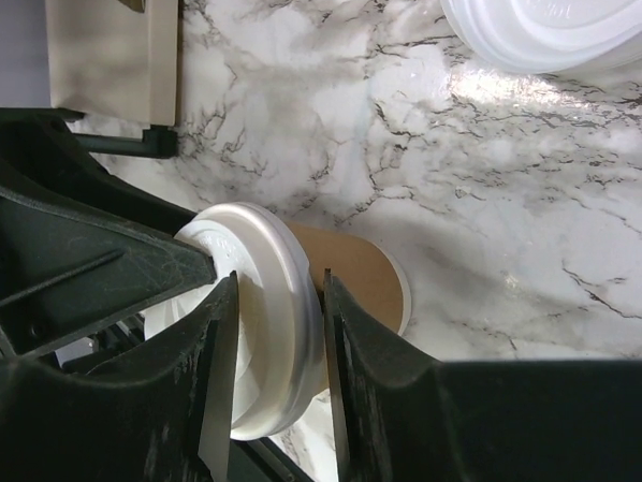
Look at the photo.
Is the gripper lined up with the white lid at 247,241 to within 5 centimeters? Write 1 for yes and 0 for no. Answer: 1
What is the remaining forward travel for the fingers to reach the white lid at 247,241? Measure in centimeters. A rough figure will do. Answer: 1 centimeter
